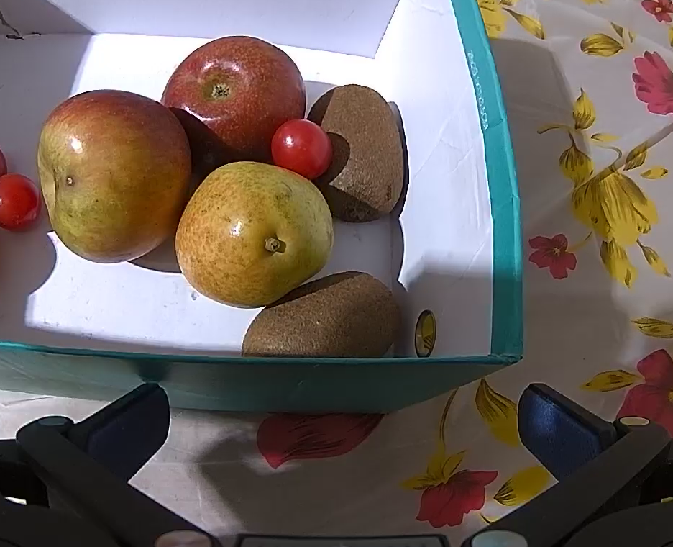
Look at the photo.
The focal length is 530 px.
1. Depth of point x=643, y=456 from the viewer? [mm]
73
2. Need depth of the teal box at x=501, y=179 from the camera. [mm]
156
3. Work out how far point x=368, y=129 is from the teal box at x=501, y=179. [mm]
98
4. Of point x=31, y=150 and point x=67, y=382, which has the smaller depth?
point x=67, y=382
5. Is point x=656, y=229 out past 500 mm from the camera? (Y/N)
N
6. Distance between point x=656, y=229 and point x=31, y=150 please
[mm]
374
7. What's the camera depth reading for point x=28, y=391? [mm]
183
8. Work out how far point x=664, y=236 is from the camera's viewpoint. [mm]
305
